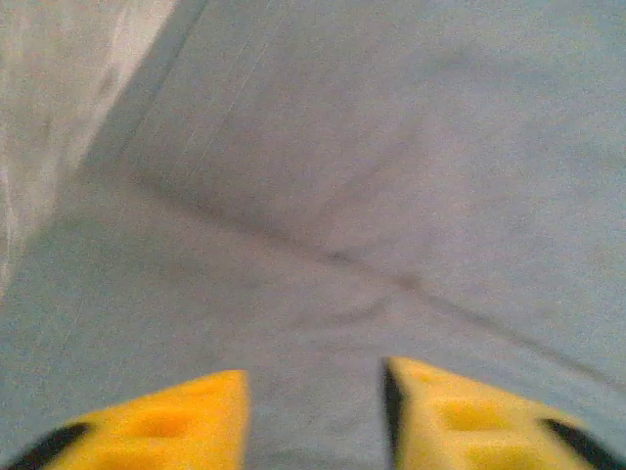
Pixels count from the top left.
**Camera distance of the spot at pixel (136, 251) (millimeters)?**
131 millimeters

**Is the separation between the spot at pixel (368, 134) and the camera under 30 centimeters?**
yes

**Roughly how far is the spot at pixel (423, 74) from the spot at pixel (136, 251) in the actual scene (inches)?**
4.9 inches

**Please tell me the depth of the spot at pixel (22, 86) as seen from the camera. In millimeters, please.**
115 millimeters

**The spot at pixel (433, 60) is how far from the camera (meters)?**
0.147 meters

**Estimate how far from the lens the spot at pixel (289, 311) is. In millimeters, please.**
149 millimeters

